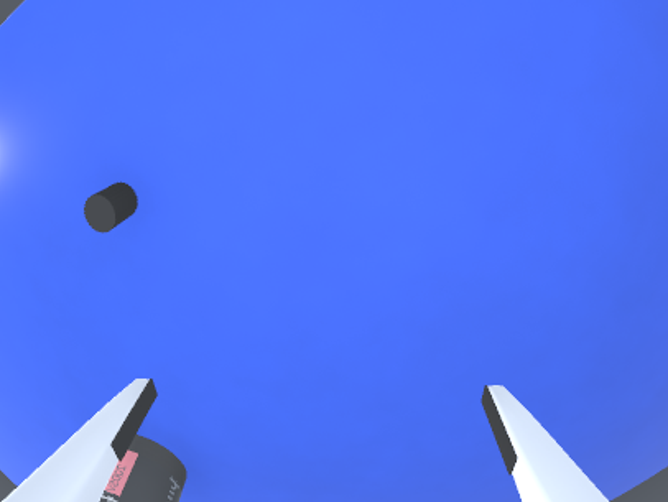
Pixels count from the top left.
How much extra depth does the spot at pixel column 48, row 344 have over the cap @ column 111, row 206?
2.3in
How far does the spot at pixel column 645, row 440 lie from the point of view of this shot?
9.6in
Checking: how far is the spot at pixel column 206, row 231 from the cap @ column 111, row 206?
1.7in
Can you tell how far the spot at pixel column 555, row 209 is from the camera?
6.5in
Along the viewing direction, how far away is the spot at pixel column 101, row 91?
5.8in
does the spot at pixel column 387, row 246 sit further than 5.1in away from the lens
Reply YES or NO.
YES
